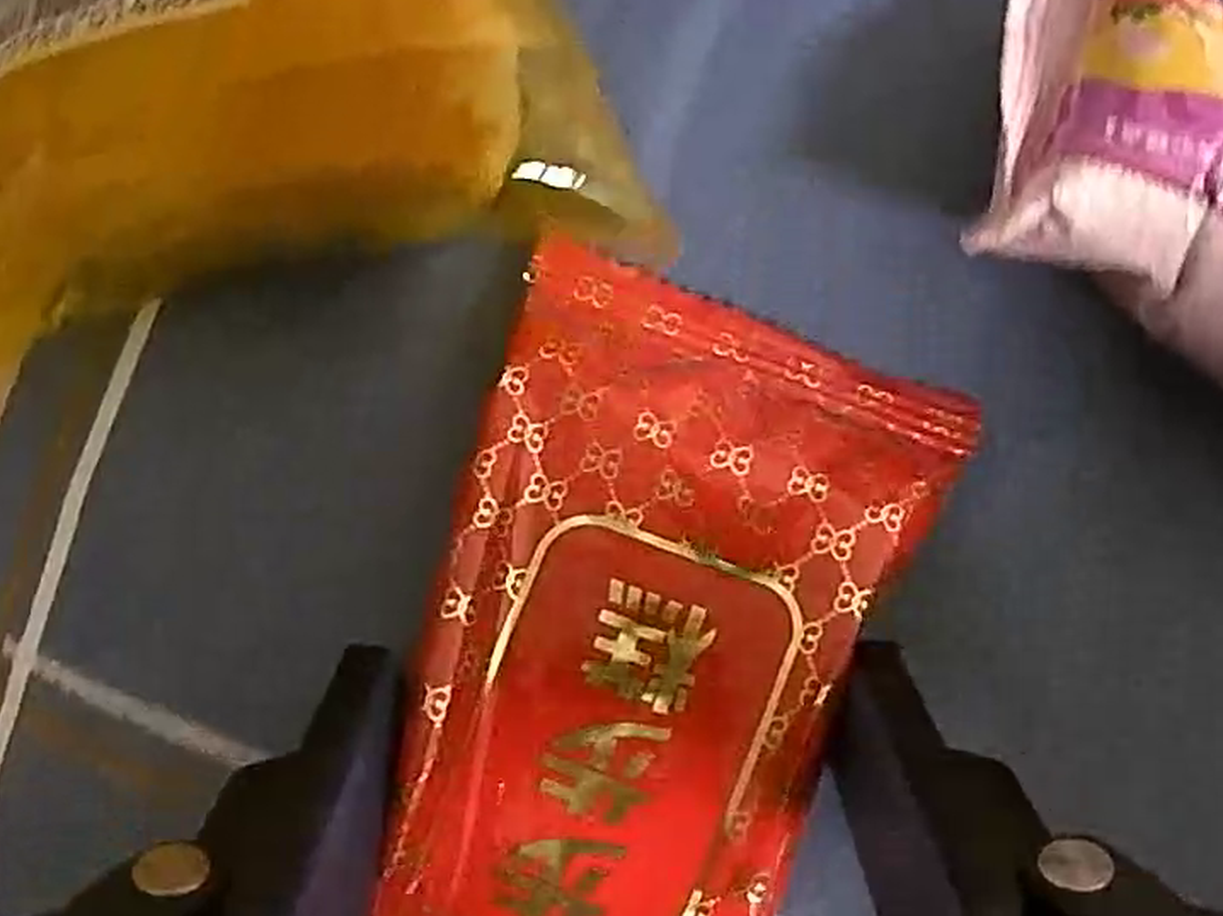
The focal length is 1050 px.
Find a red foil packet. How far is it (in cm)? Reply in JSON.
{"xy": [694, 496], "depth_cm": 12.0}
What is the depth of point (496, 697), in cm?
11.5
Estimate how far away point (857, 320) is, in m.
0.136
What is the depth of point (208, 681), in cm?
13.0
